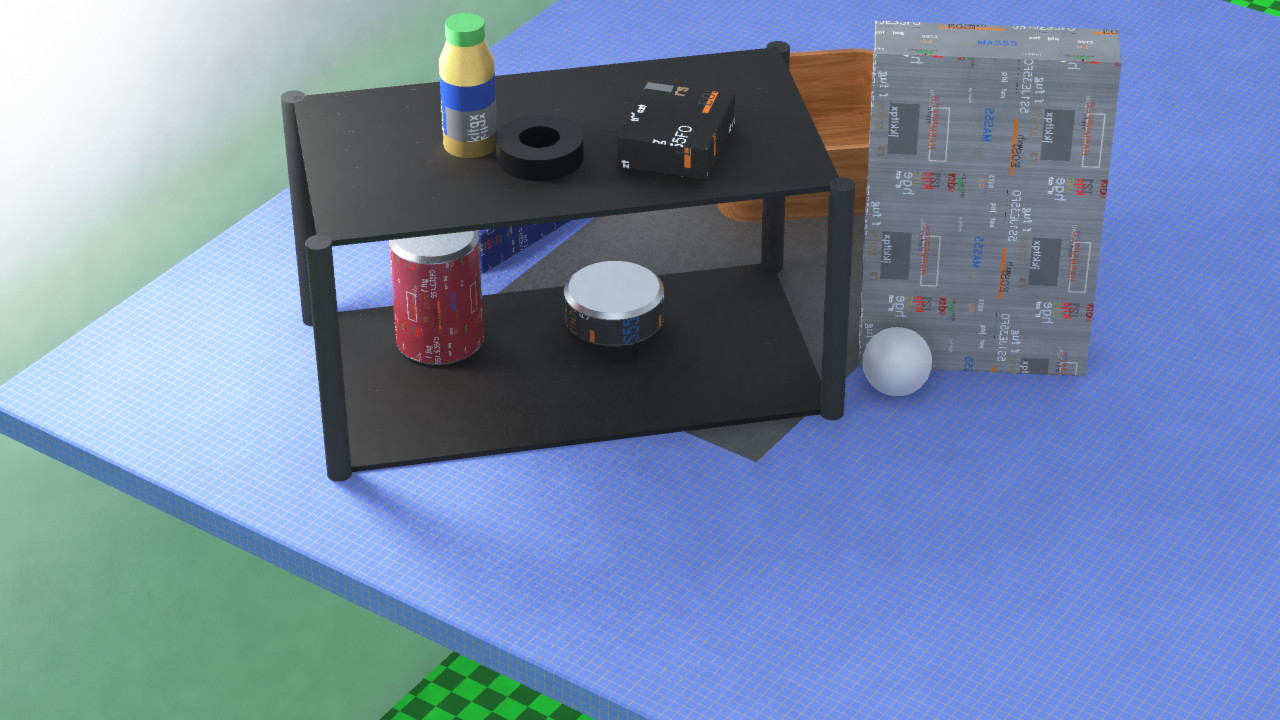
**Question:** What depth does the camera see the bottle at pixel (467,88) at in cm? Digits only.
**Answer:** 208

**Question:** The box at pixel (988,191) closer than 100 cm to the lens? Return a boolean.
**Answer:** False

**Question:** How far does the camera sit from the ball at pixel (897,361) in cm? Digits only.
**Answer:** 219

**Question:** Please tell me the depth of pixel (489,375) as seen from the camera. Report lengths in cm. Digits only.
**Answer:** 225

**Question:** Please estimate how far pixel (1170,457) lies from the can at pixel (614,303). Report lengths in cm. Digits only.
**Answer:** 47

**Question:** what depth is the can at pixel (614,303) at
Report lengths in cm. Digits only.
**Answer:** 227

